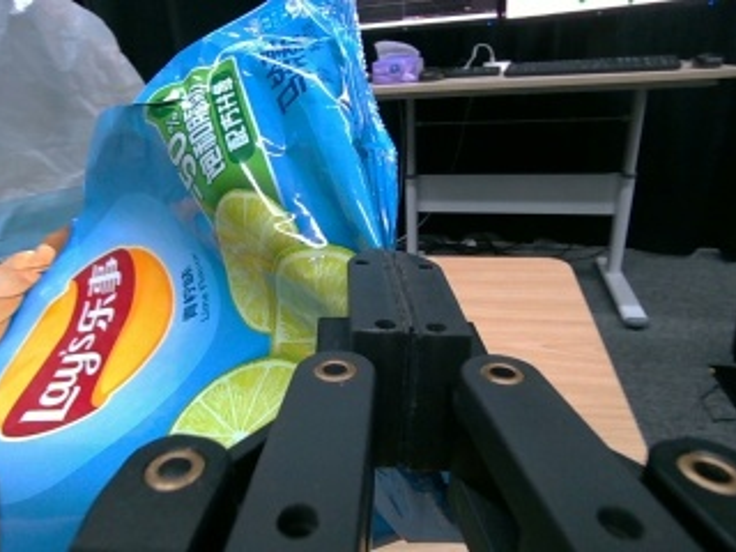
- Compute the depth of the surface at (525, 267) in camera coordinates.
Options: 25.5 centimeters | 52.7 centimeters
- 52.7 centimeters
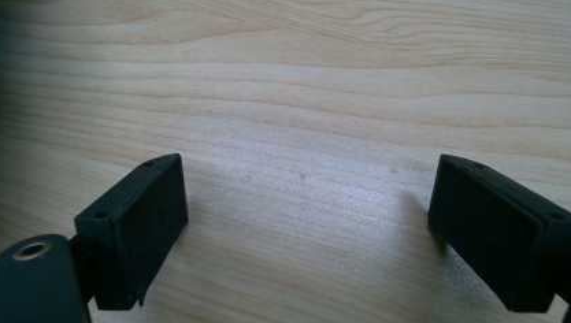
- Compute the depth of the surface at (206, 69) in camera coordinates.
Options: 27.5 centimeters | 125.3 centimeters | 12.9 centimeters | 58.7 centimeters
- 12.9 centimeters
